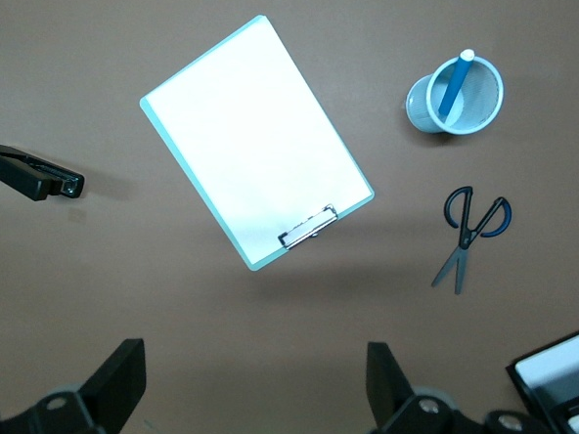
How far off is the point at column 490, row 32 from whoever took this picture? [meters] ~0.520m.
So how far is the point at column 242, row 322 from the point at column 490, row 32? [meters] ~0.556m.
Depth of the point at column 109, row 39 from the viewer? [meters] ~0.541m.
